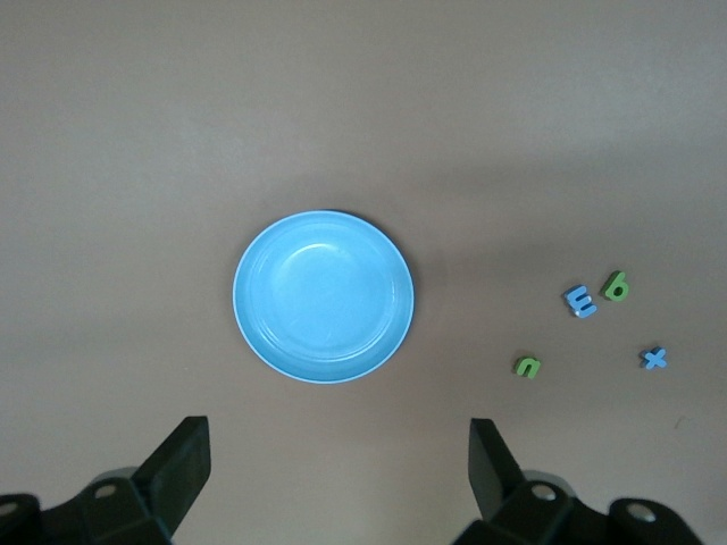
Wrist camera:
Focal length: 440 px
Input: Distance of point (310, 179) from the lens in m? Format: JSON
Output: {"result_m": 0.480}
Input: Give the depth of point (26, 59) relative to the camera. Measure in m. Format: JSON
Output: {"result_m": 0.448}
Input: Check whether point (407, 102) lies at a greater depth than point (354, 379). Format: JSON
Output: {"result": false}
Input: Compare point (75, 361) with point (453, 102): which one is closer to the camera? Format: JSON
Output: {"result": "point (453, 102)"}
Input: does the camera sit more than 1 m from point (562, 201)
Format: JSON
Output: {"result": false}
